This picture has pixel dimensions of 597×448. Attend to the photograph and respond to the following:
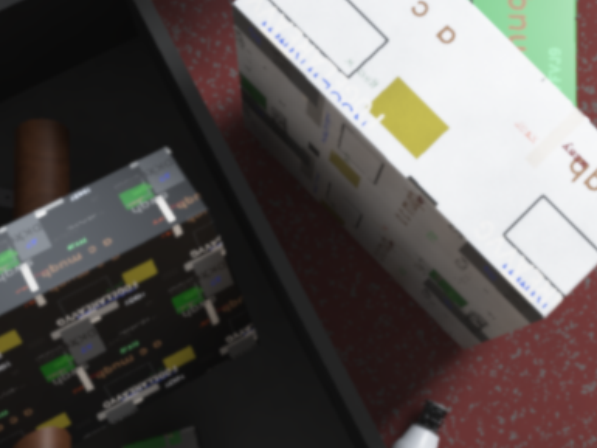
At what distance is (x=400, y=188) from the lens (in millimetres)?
493

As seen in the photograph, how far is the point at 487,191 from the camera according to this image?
47.4 cm

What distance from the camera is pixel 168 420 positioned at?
2.161 ft

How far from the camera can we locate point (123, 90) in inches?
26.83

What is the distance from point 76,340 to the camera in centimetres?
53.1

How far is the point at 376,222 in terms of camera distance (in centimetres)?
59.0

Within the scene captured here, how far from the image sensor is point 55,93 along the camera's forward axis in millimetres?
681

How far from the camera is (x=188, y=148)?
678 mm
